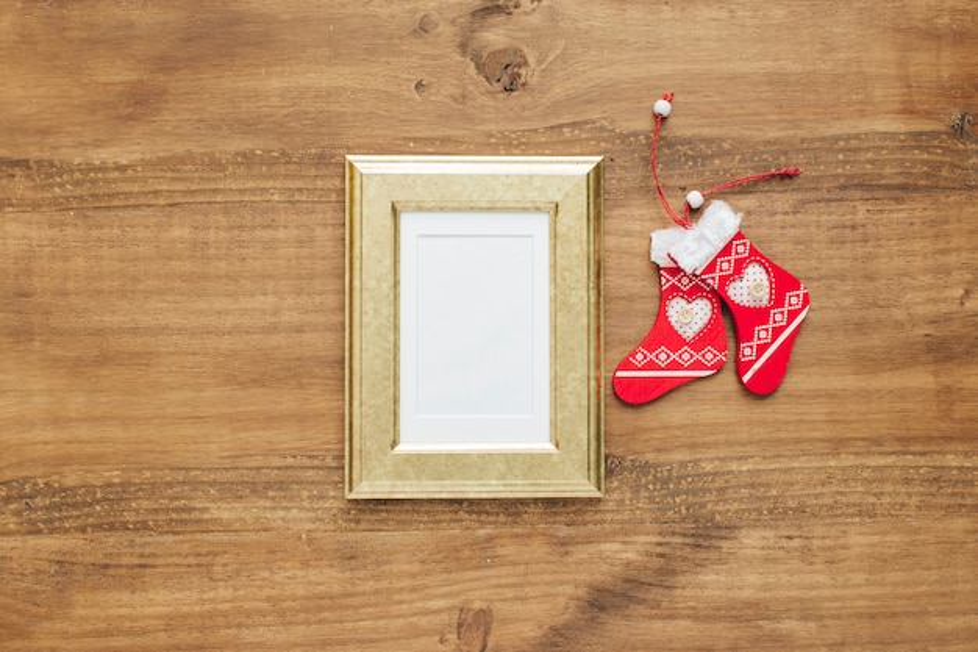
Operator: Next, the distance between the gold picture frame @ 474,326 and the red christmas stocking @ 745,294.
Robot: About 169 mm
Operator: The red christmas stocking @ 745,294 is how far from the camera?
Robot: About 562 mm
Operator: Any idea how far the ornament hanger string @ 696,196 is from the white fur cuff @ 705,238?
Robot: About 26 mm
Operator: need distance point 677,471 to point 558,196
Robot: About 187 mm
